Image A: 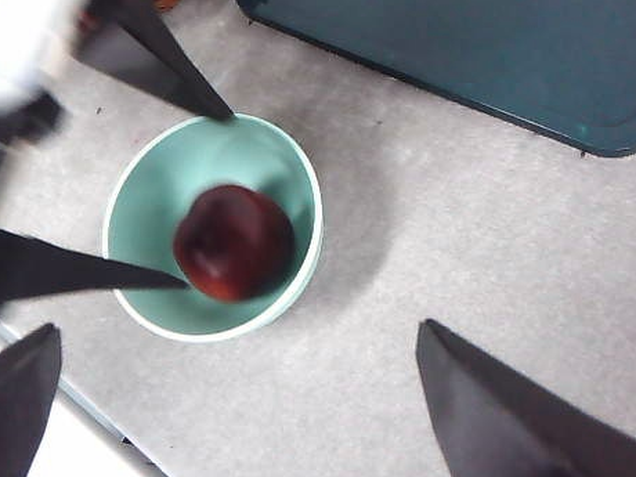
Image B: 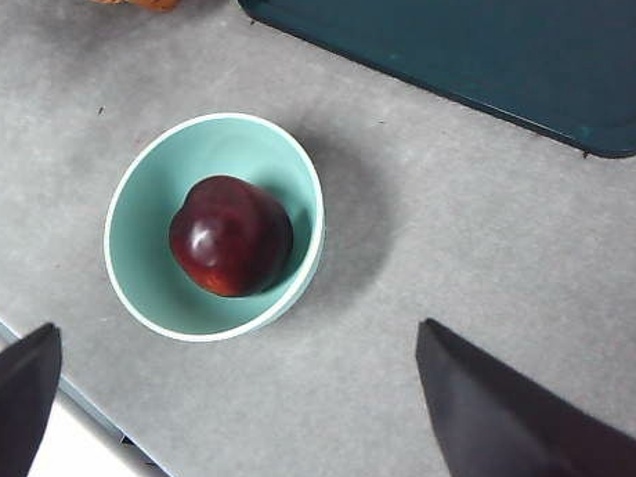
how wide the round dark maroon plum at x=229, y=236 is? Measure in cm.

6.2cm

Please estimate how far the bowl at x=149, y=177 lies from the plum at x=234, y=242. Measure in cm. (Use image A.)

7.8cm

